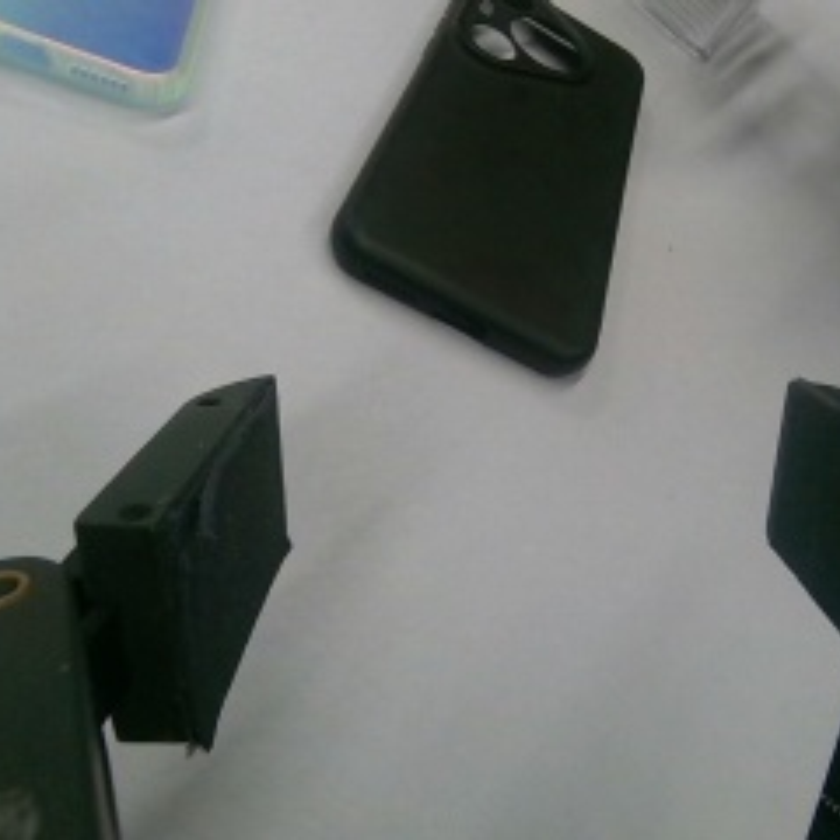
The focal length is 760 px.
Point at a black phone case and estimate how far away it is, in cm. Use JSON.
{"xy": [474, 225], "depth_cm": 21.0}
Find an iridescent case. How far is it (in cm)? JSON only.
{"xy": [110, 43], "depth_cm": 19.6}
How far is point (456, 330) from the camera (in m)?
0.201
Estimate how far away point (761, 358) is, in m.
0.250
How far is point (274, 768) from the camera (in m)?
0.135
